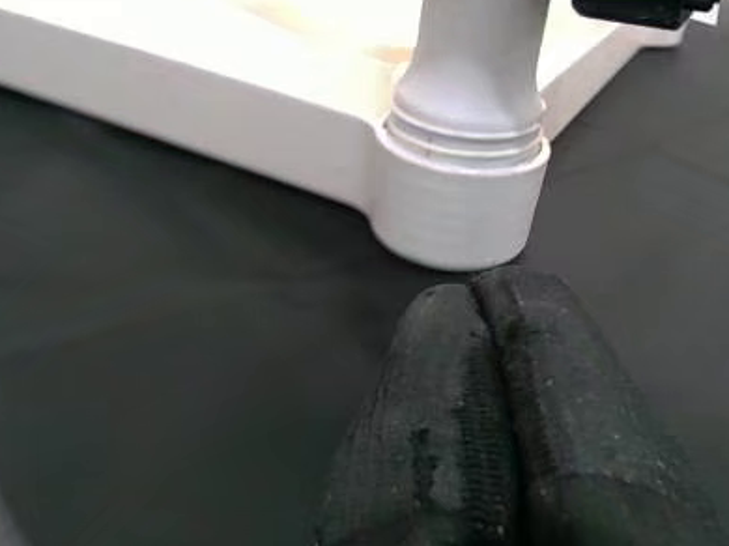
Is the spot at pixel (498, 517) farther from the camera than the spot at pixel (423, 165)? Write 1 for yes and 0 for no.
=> 0
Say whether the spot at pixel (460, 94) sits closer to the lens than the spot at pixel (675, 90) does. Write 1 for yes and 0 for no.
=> 1
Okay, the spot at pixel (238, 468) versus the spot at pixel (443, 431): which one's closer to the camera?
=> the spot at pixel (443, 431)
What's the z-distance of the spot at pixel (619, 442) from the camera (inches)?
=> 2.4 inches
